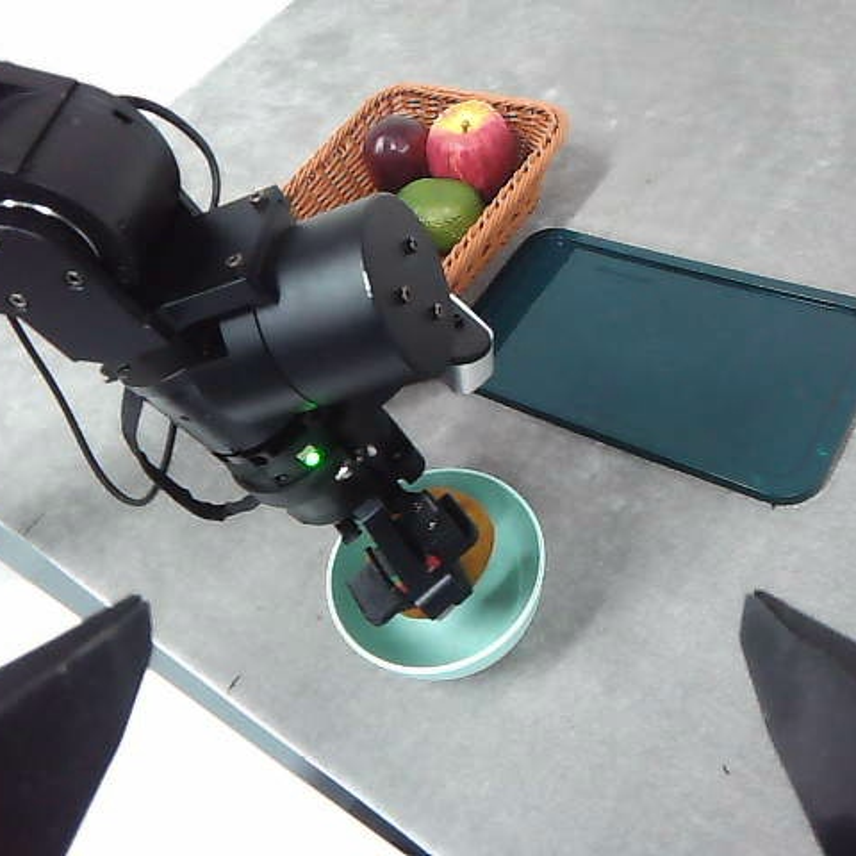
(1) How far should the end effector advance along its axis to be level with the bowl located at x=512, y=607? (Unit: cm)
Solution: 26.4 cm.
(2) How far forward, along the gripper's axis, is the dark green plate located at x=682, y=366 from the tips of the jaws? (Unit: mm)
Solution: 404 mm.
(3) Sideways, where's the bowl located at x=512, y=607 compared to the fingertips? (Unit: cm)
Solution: 3.6 cm right.
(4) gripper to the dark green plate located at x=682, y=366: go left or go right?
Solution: Right.
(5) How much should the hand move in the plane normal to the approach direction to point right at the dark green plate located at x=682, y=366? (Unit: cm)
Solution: 15.5 cm right; 8.3 cm down.
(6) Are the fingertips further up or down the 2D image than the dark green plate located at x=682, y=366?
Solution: Down.
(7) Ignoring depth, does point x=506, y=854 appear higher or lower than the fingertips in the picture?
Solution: Lower.
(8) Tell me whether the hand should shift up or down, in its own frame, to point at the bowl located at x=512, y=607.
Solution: Down.
